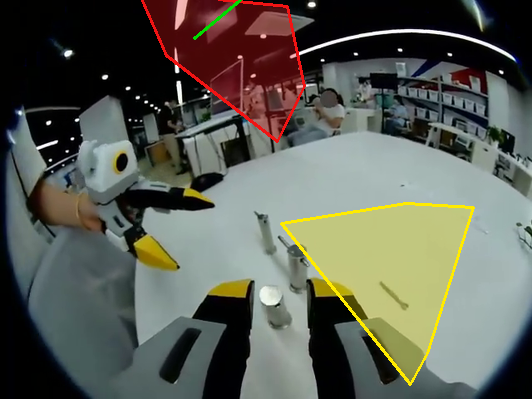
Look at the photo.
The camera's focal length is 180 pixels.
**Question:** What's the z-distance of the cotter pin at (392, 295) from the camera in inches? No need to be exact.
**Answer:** 6 in

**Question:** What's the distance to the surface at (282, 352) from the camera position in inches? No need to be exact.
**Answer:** 5 in

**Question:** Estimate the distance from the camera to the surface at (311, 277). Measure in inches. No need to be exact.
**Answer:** 8 in

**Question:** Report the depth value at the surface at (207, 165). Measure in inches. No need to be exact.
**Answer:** 80 in

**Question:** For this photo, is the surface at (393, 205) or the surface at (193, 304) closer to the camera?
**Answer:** The surface at (193, 304)

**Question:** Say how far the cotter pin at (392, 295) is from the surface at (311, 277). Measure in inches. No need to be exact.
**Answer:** 4 in

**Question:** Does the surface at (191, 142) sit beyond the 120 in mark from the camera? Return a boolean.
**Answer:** False

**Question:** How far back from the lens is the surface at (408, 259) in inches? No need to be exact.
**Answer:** 7 in

